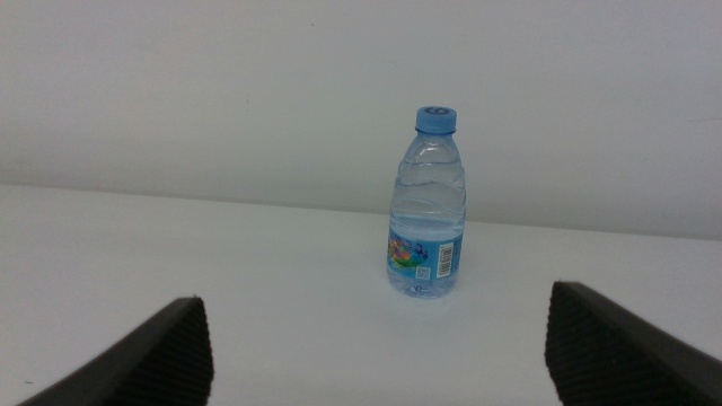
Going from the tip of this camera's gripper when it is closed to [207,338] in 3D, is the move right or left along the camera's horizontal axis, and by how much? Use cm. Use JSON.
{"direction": "left", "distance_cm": 4.2}

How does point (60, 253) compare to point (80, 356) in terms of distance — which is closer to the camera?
point (80, 356)

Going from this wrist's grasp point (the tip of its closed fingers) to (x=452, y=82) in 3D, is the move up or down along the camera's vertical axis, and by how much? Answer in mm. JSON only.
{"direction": "up", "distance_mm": 178}

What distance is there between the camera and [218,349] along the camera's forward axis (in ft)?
1.303

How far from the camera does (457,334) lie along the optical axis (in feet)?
1.412

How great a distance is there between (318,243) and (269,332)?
0.156m

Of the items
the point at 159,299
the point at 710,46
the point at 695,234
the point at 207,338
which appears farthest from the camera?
the point at 695,234

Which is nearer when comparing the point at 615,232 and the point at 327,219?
the point at 327,219

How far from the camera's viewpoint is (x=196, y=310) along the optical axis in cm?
11.2

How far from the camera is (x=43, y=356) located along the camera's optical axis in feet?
1.241

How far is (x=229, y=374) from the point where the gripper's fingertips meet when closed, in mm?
288

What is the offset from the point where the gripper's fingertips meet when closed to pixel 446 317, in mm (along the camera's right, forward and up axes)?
(75, 332, -67)

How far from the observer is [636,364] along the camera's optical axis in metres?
0.084

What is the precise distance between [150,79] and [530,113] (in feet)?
1.535

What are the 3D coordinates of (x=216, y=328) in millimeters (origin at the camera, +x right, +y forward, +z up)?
(-112, 420, -101)

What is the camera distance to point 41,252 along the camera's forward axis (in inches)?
19.95

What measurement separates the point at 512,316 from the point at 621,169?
0.295 metres

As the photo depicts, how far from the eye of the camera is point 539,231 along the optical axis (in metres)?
0.612

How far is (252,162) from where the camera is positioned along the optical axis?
67.7 cm

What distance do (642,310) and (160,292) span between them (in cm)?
44.2

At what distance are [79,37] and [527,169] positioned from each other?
1.879 feet

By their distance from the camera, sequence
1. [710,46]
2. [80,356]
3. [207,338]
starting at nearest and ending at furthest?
[207,338] < [80,356] < [710,46]

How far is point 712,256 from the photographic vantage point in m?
0.582

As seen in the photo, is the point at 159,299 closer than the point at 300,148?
Yes

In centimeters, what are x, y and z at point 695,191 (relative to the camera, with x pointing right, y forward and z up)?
(42.7, 63.7, 1.8)

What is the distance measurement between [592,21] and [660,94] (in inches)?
4.72

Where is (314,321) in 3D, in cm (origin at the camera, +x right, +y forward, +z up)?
(-3.3, 43.5, -10.0)
